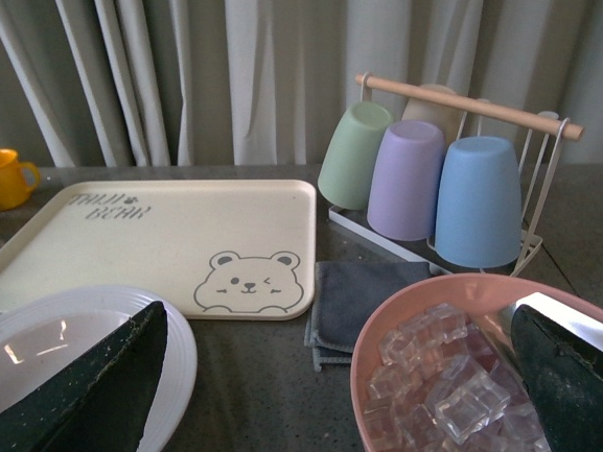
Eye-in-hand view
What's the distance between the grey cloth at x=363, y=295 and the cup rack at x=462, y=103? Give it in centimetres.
22.8

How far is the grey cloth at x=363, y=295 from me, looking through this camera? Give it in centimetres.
41.4

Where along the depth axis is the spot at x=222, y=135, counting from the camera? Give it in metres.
0.682

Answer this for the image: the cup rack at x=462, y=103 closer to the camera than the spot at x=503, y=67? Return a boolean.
true

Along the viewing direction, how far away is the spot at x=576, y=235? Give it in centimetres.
51.1

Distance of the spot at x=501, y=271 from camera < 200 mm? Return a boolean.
false

